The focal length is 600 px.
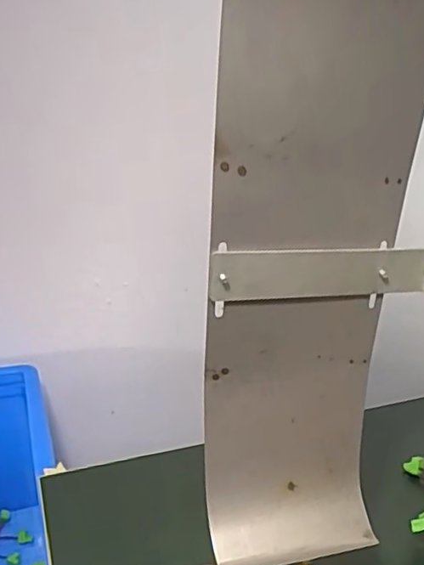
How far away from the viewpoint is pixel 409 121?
345mm

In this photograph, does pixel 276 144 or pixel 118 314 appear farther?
pixel 118 314

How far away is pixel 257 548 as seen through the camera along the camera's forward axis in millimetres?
395

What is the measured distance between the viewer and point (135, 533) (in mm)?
550

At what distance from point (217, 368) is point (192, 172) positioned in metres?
0.281

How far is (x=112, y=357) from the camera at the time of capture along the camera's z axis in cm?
86.3

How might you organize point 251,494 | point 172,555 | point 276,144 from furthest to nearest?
point 172,555, point 251,494, point 276,144

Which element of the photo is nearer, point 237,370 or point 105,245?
point 237,370

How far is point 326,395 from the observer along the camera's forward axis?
0.411 m

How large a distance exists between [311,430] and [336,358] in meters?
0.056

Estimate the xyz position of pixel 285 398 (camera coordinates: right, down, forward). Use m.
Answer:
(0.051, 0.080, 0.405)

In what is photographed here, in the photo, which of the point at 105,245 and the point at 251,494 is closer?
the point at 251,494

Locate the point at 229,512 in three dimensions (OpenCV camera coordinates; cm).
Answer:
(1.2, 15.8, 39.7)

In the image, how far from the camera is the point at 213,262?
1.159 ft

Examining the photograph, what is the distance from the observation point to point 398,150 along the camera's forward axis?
1.150ft

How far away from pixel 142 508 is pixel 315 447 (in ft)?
0.744

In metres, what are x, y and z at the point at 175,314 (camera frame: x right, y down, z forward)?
(-0.045, 0.046, 0.815)

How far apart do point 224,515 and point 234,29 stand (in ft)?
0.943

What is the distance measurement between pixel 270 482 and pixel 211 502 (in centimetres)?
4.9

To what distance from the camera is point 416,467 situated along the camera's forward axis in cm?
55.9

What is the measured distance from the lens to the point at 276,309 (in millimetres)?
378

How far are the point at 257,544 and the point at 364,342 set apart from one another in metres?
0.159

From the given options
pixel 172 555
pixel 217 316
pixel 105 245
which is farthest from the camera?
pixel 105 245
